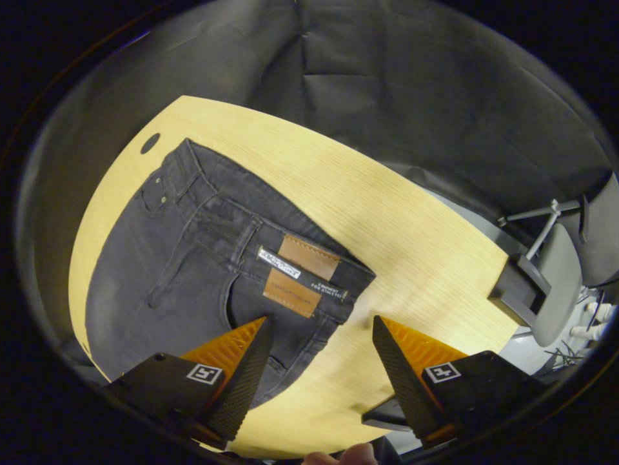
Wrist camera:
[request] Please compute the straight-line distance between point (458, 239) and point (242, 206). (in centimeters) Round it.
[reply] 21 cm
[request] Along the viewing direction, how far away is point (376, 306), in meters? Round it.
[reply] 0.15 m
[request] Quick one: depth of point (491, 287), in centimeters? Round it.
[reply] 14 cm
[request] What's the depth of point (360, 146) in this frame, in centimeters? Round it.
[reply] 81 cm
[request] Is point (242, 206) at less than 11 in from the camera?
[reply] Yes
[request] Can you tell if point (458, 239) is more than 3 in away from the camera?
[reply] Yes
